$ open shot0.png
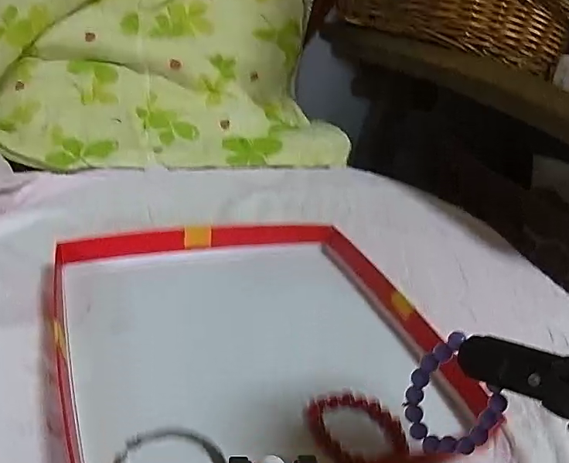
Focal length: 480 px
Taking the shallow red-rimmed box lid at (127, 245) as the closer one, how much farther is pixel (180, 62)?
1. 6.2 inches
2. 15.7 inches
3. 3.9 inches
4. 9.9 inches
2

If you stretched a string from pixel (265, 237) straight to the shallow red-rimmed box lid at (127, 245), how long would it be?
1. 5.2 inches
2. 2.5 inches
1

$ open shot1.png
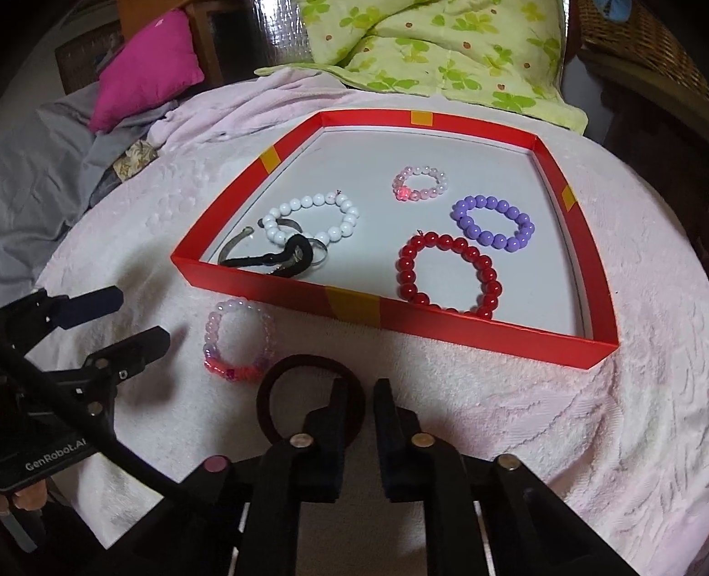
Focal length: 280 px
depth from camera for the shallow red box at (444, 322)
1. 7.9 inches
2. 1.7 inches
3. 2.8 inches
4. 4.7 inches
4

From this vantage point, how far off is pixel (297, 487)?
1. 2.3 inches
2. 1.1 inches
1

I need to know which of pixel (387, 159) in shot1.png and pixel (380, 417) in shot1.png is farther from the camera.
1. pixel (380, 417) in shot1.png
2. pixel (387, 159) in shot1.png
2

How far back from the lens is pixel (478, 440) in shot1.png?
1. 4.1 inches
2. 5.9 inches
1

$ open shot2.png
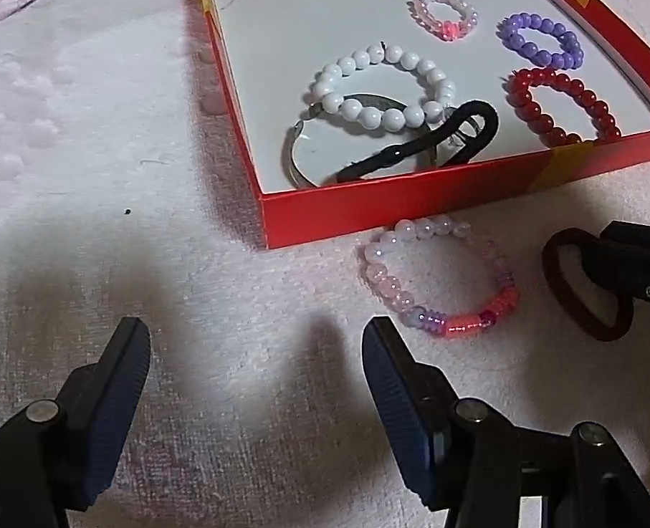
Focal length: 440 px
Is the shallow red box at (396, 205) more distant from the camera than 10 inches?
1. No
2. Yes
1

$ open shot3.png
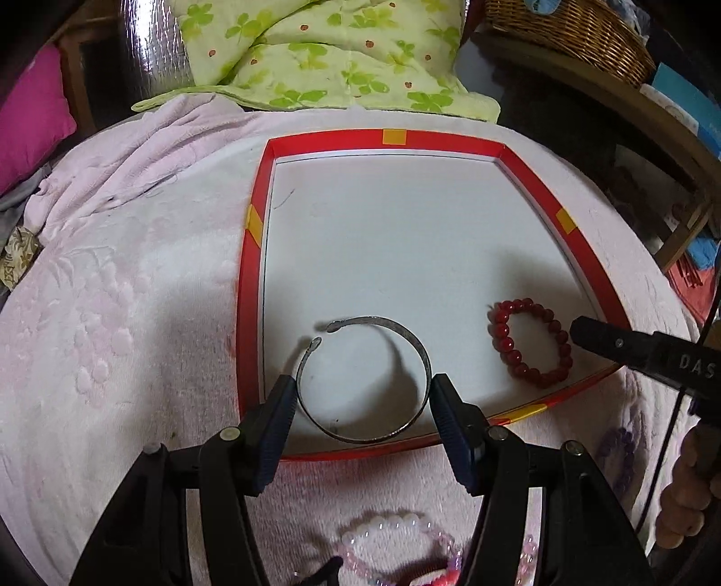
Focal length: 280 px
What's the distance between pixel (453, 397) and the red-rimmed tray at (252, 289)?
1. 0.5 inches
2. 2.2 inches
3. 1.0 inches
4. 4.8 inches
4

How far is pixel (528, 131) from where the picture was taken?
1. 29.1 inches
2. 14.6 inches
1

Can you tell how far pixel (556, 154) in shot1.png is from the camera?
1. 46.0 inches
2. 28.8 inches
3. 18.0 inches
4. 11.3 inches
4

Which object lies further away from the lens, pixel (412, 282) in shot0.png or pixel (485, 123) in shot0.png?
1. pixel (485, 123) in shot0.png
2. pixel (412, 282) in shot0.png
1

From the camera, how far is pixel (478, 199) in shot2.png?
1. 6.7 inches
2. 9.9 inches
1

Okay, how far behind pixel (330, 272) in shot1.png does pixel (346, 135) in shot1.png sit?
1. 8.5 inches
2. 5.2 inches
2

